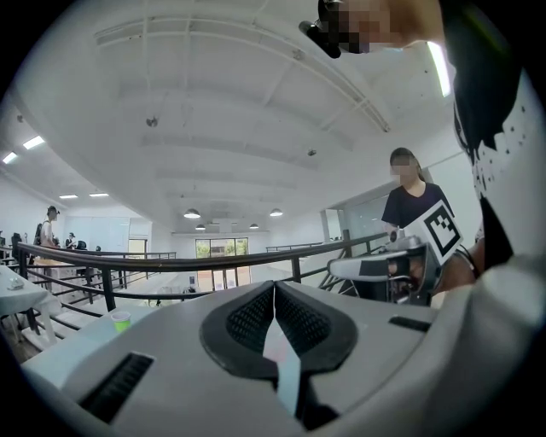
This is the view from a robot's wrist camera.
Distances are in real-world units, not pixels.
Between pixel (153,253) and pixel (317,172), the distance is 737 centimetres.
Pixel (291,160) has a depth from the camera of 420 centimetres.
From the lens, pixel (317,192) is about 525 centimetres away.
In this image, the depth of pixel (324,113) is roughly 241 centimetres.
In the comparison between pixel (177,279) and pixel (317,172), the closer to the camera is pixel (317,172).
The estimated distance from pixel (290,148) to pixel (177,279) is 848 centimetres.
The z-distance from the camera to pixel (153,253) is 393 centimetres.
